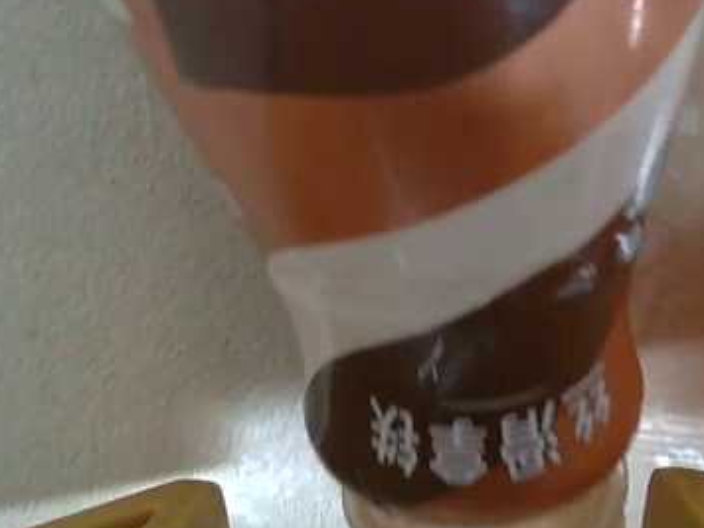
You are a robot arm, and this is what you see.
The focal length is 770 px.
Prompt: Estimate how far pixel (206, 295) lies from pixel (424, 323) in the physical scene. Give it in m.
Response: Approximately 0.044m.

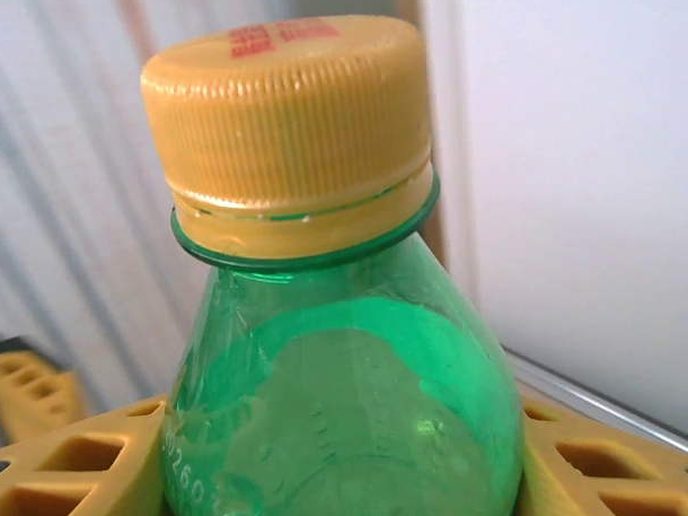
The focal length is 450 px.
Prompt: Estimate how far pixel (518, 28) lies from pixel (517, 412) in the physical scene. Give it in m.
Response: Approximately 0.600m.

